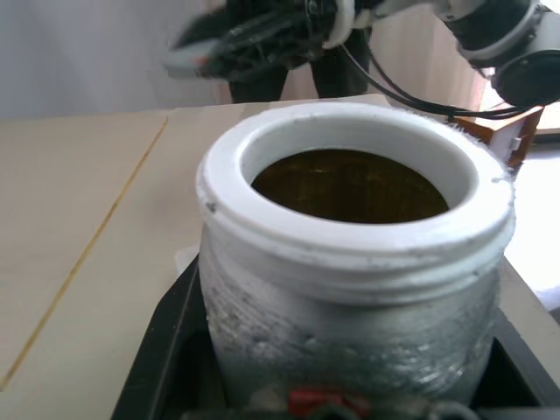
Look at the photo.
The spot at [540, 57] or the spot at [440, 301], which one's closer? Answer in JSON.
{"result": "spot at [440, 301]"}
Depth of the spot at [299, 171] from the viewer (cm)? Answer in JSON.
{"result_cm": 7.2}
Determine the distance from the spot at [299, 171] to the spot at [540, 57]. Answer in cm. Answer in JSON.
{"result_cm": 29.2}
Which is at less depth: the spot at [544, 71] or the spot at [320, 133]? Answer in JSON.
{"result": "spot at [320, 133]"}
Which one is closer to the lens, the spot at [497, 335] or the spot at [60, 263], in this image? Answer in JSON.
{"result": "spot at [497, 335]"}
